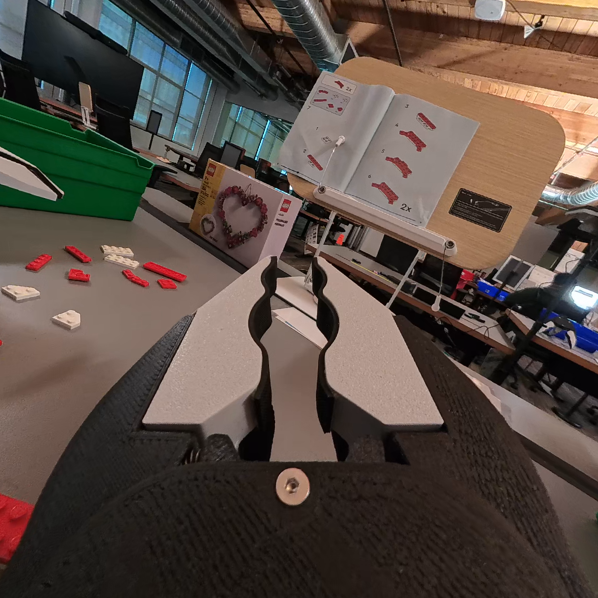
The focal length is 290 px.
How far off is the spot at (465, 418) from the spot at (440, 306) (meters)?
1.62 meters.

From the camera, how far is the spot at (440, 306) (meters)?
1.53 meters.

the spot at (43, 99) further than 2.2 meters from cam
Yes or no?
Yes.

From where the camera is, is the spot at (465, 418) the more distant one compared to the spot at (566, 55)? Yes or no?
No.

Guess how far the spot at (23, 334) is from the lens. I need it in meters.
0.19 meters.

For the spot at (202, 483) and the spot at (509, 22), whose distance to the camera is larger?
The spot at (509, 22).

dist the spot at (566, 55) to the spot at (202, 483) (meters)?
5.12 meters.

